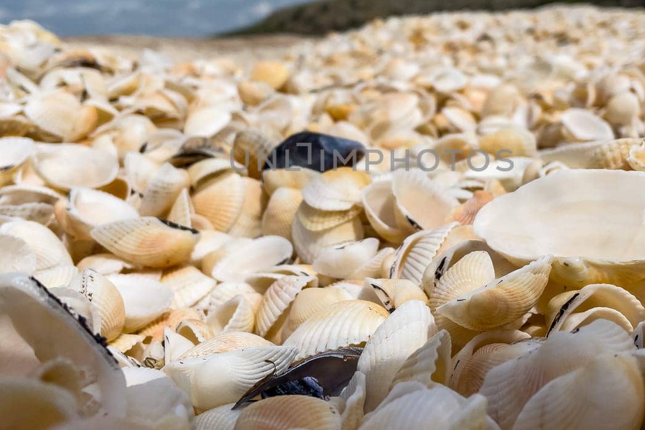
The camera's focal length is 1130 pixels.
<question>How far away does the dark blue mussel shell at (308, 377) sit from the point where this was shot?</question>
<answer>22.2 centimetres</answer>
